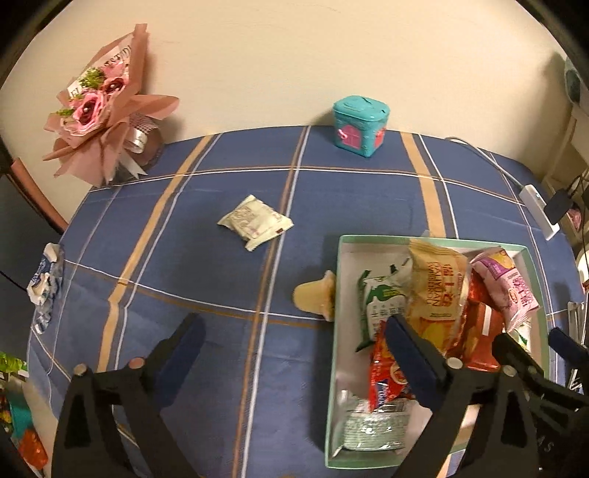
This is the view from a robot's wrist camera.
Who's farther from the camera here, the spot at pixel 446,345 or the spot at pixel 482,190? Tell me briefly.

The spot at pixel 482,190 is more distant.

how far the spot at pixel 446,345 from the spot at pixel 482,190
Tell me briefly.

Looks like 12.3 inches.

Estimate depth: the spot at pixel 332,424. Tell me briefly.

About 6.1 inches from the camera.

